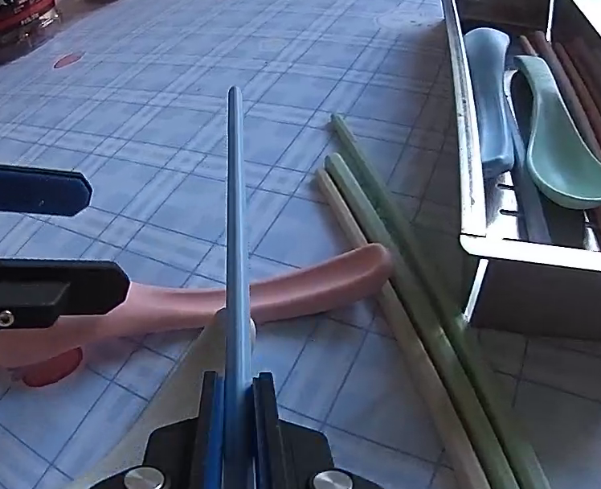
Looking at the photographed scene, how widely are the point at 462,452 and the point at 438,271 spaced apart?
0.064m

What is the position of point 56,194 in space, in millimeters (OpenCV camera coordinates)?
(-91, -19, 169)

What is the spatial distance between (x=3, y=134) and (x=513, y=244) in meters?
0.305

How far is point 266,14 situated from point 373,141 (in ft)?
0.649

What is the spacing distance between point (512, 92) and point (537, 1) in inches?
4.93

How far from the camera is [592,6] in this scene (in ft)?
1.181

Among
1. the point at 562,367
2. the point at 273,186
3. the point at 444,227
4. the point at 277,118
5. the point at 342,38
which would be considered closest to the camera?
the point at 562,367

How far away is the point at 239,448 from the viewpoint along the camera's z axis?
0.105 metres

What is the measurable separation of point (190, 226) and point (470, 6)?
269 mm

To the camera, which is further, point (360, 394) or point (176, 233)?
point (176, 233)

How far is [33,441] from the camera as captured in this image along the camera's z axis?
0.439ft

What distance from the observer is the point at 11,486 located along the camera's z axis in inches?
4.81

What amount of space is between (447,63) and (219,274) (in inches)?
7.83

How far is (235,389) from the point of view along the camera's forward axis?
0.383 feet

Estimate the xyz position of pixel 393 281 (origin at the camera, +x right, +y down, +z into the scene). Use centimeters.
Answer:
(3.1, 1.2, 16.4)

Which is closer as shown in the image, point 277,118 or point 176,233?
point 176,233

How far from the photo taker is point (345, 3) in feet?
1.192

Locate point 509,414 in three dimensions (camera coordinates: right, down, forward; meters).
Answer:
(0.060, 0.047, 0.126)

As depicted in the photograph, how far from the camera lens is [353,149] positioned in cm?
21.8

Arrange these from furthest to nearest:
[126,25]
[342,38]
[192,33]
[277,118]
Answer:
[126,25]
[192,33]
[342,38]
[277,118]

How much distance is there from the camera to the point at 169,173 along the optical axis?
224mm

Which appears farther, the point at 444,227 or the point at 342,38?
the point at 342,38

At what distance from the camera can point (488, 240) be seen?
0.407ft
